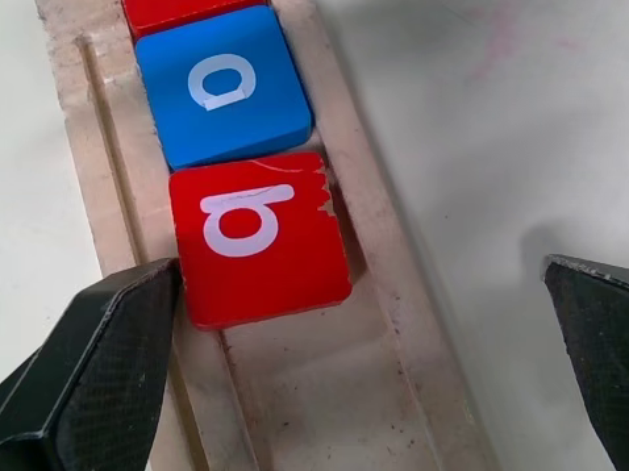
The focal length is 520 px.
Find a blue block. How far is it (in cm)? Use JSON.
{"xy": [220, 79], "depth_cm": 11.5}
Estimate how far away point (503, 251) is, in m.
0.127
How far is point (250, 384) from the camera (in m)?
0.109
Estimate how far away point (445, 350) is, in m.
0.111
